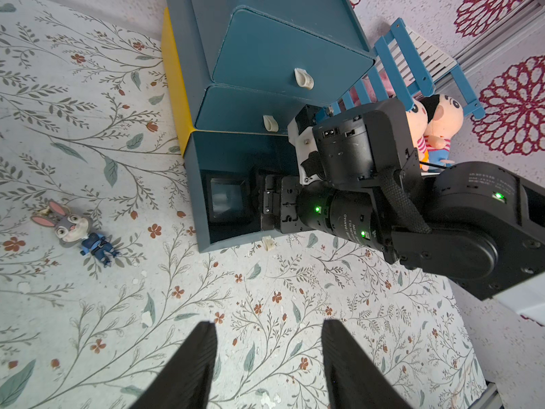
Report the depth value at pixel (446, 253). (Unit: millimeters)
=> 154 mm
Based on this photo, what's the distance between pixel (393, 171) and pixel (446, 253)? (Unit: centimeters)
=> 6.2 cm
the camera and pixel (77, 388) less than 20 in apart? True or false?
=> true
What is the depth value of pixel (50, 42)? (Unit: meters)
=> 0.307 m
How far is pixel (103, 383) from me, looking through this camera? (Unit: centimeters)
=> 23.0 cm
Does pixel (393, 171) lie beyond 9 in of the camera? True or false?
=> false
